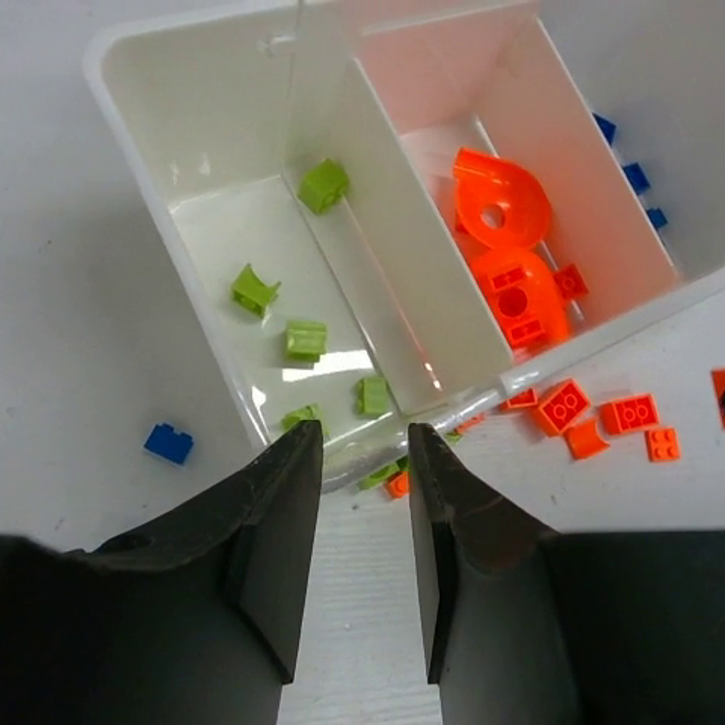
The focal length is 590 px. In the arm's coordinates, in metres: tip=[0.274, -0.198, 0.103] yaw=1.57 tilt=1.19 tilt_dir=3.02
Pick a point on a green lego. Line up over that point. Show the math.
Green lego: at (325, 182)
Spot straight below the gripper: (311, 477)
Error right in the picture: about -0.001 m
Error up in the picture: about 0.123 m
Picture right, in the arm's axes = (cos(yaw), sin(yaw)) = (cos(1.57), sin(1.57)) = (0.001, 1.000)
Picture up, in the arm's axes = (-sin(yaw), cos(yaw)) = (-1.000, 0.001)
Move = error right * picture right + error up * picture up = -0.001 * (0.001, 1.000) + 0.123 * (-1.000, 0.001) = (-0.123, -0.001) m
New position = tip + move = (0.274, -0.198) + (-0.123, -0.001) = (0.151, -0.199) m
Distance to move = sqrt((-0.123)^2 + (-0.001)^2) = 0.123 m
Lined up before the move (within 0.02 m)? 0.123 >= 0.02, so no
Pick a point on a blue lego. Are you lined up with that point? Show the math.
Blue lego: at (168, 444)
Spot straight below the gripper: (311, 477)
Error right in the picture: about -0.056 m
Error up in the picture: about 0.010 m
Picture right, in the arm's axes = (cos(yaw), sin(yaw)) = (cos(1.57), sin(1.57)) = (0.001, 1.000)
Picture up, in the arm's axes = (-sin(yaw), cos(yaw)) = (-1.000, 0.001)
Move = error right * picture right + error up * picture up = -0.056 * (0.001, 1.000) + 0.010 * (-1.000, 0.001) = (-0.010, -0.056) m
New position = tip + move = (0.274, -0.198) + (-0.010, -0.056) = (0.264, -0.254) m
Distance to move = sqrt((-0.010)^2 + (-0.056)^2) = 0.057 m
Lined up (within 0.02 m)? 0.057 >= 0.02, so no
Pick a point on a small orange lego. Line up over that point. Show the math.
Small orange lego: at (564, 404)
Spot straight below the gripper: (311, 477)
Error right in the picture: about 0.113 m
Error up in the picture: about 0.034 m
Picture right, in the arm's axes = (cos(yaw), sin(yaw)) = (cos(1.57), sin(1.57)) = (0.001, 1.000)
Picture up, in the arm's axes = (-sin(yaw), cos(yaw)) = (-1.000, 0.001)
Move = error right * picture right + error up * picture up = 0.113 * (0.001, 1.000) + 0.034 * (-1.000, 0.001) = (-0.034, 0.113) m
New position = tip + move = (0.274, -0.198) + (-0.034, 0.113) = (0.240, -0.085) m
Distance to move = sqrt((-0.034)^2 + 0.113^2) = 0.118 m
Lined up before the move (within 0.02 m)? 0.118 >= 0.02, so no
